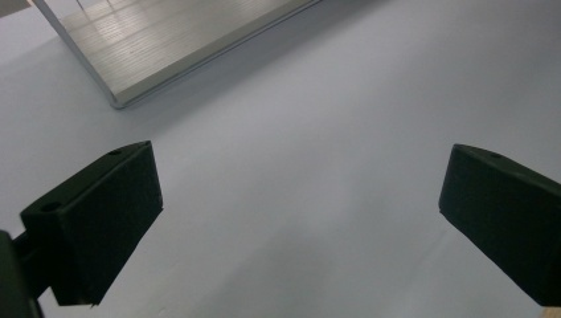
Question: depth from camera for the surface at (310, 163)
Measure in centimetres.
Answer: Approx. 17.0 cm

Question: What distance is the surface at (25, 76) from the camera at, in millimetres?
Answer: Approx. 249 mm

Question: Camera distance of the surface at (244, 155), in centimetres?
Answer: Approx. 17.8 cm

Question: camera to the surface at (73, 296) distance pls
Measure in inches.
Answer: Approx. 2.4 in

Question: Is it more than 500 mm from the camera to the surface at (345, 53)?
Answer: No

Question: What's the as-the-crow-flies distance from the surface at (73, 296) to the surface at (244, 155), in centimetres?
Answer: Approx. 12.2 cm

